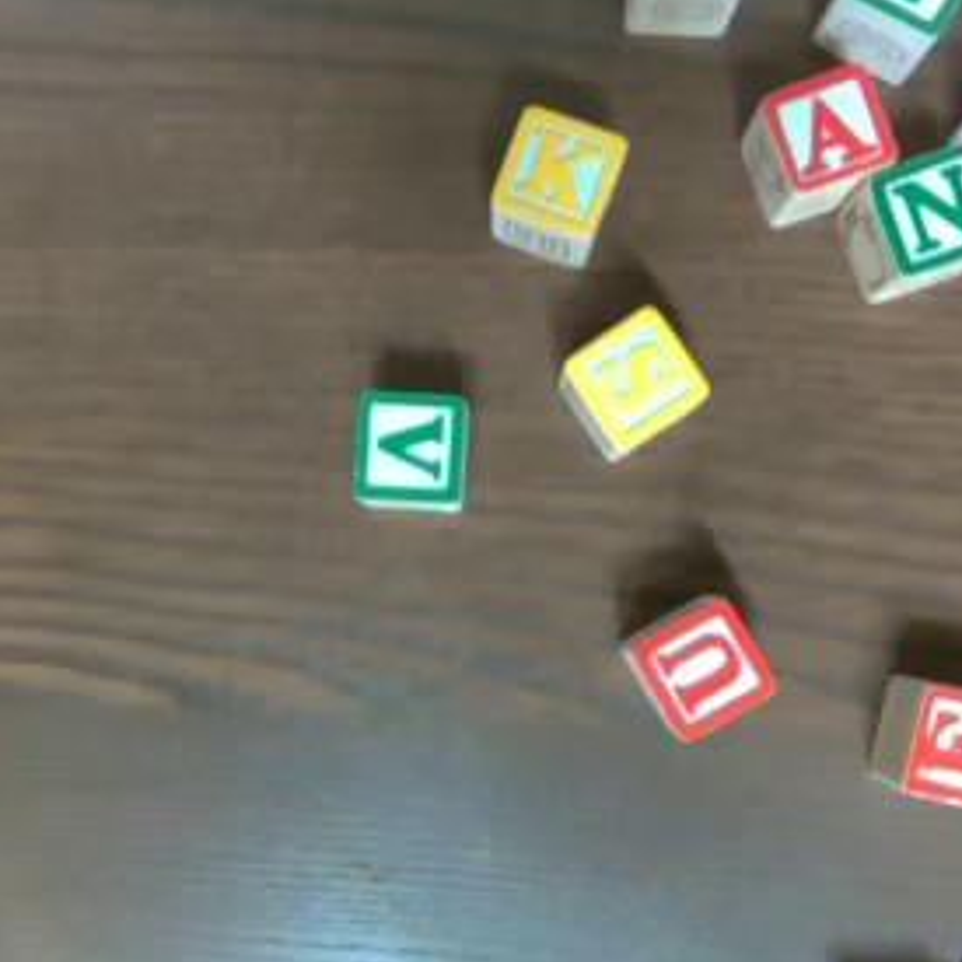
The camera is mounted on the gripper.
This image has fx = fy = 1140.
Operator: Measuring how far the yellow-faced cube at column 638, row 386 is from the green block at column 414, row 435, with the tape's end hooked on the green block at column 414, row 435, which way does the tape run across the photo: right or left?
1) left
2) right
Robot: 2
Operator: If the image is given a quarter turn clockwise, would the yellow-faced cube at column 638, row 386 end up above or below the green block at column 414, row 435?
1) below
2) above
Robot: 1
